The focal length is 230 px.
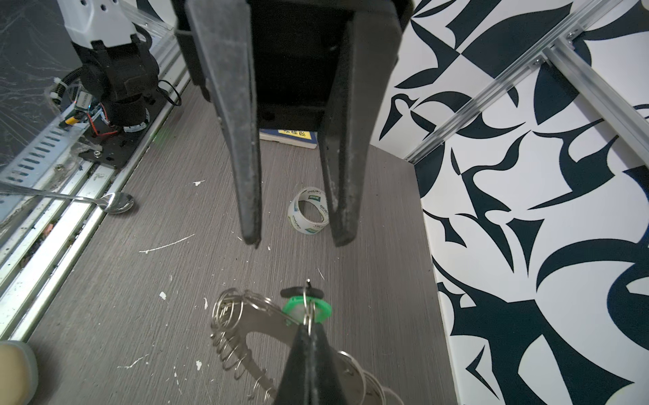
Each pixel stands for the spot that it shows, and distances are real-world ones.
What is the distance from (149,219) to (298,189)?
0.29 metres

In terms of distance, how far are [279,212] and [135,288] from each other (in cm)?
26.1

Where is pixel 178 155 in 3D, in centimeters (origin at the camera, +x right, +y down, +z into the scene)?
(-25.6, -9.1, 44.4)

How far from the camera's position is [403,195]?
693mm

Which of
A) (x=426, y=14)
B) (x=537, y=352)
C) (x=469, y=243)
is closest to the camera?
(x=537, y=352)

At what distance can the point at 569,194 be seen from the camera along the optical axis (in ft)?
1.42

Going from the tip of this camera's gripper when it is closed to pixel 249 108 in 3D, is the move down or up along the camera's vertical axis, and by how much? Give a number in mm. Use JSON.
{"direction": "up", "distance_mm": 81}

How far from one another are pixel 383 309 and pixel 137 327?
434 mm

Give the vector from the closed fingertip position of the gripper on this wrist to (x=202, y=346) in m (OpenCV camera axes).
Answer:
(-0.155, 0.143, 0.236)

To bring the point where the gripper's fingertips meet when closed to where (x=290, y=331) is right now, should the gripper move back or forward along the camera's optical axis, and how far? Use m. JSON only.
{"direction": "forward", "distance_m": 0.170}

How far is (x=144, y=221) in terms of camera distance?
37.0 cm

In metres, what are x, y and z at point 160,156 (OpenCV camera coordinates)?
(-0.281, -0.085, 0.426)

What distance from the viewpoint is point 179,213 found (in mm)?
397

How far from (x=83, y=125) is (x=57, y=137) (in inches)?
1.50

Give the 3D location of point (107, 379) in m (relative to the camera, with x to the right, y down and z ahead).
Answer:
(-0.248, 0.201, 0.278)

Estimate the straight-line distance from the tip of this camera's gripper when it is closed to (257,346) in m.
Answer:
0.32

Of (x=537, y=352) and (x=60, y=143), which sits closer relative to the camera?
(x=60, y=143)

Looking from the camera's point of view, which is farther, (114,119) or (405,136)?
(405,136)

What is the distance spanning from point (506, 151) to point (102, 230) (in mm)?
838

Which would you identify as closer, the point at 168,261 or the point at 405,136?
the point at 168,261

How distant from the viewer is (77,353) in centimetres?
27.6

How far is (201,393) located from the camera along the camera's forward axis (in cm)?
30.9

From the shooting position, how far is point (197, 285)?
0.36 meters

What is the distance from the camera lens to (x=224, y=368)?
323mm

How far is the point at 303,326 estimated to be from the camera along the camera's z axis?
89 mm

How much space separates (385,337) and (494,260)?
304 mm

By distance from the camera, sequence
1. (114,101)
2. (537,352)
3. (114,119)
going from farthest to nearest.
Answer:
(537,352)
(114,119)
(114,101)
